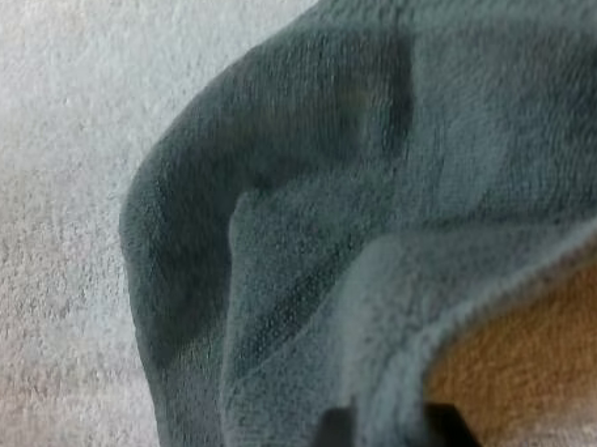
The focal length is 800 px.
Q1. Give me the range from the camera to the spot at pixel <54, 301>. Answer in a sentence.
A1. In this image, the depth of the spot at pixel <54, 301> is roughly 40.7 centimeters.

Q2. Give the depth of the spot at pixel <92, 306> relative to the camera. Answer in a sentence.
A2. The spot at pixel <92, 306> has a depth from the camera of 39.5 centimeters.

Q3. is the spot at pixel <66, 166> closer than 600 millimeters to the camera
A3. Yes.

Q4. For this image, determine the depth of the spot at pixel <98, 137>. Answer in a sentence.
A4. Measured from the camera, the spot at pixel <98, 137> is 40.6 centimeters away.

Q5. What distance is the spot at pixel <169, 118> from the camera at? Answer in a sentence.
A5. From the lens, the spot at pixel <169, 118> is about 38.6 centimeters away.

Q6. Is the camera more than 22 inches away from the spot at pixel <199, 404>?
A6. No.

